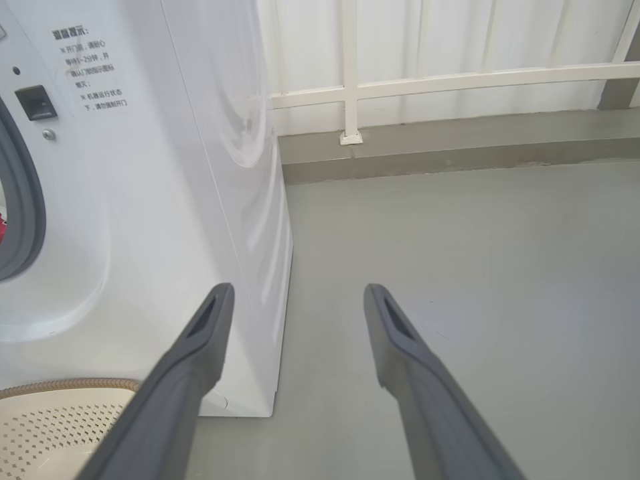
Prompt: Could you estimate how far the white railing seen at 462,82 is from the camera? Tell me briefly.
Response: Estimated at 886 mm.

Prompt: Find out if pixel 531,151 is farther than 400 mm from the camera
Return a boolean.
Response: true

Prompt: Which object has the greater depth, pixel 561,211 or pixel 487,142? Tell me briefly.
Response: Pixel 487,142, I'd say.

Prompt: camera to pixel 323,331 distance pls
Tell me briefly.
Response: Close to 558 mm.

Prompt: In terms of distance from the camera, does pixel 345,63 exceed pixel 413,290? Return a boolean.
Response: true

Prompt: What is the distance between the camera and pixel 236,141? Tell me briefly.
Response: Approximately 326 mm.

